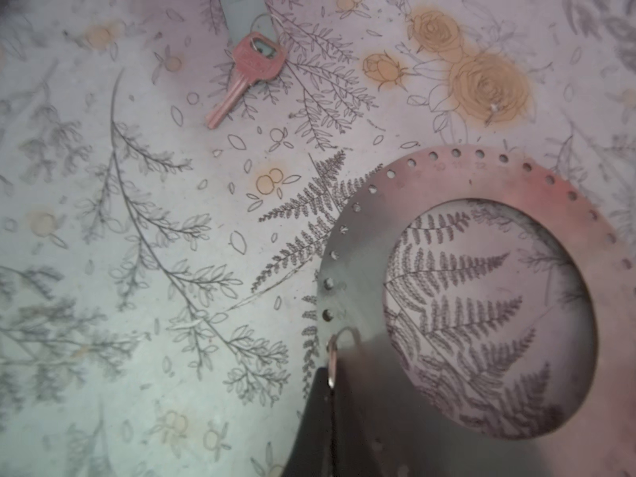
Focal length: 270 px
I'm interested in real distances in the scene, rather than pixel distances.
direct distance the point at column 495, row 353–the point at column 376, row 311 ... 5.1 cm
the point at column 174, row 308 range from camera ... 11.2 cm
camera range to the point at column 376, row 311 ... 10.8 cm
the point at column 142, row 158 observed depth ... 12.6 cm
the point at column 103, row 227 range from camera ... 11.9 cm
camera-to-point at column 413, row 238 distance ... 11.7 cm
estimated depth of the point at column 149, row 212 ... 12.1 cm
